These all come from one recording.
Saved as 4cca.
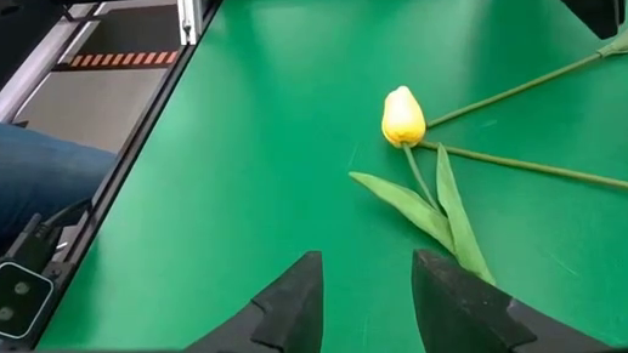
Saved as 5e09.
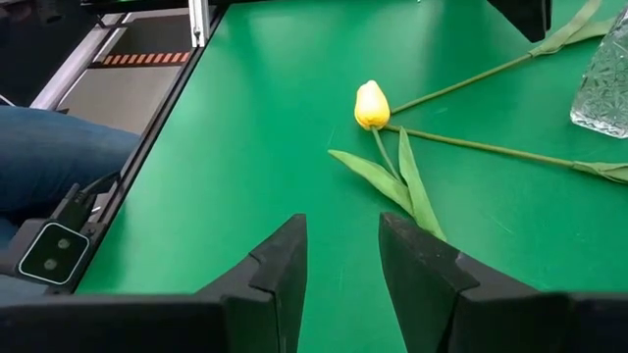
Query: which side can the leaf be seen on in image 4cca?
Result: right
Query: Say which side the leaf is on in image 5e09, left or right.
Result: right
